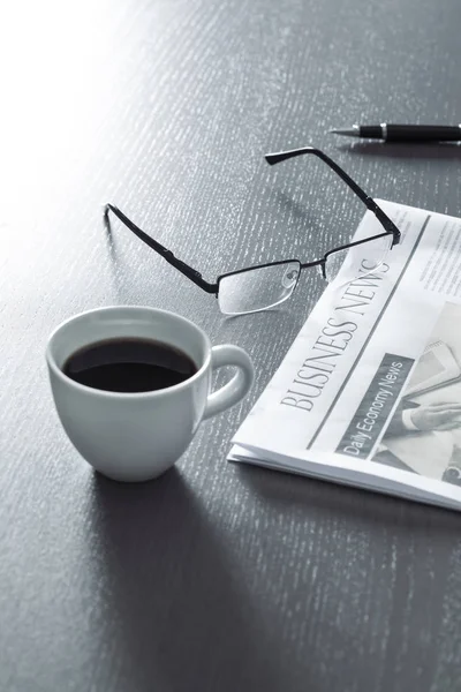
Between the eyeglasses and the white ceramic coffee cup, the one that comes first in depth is the white ceramic coffee cup.
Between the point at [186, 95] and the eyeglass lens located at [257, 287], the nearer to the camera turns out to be the eyeglass lens located at [257, 287].
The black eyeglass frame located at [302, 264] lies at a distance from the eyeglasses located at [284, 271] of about 1.9 centimeters.
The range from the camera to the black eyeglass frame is 93.5 centimeters.
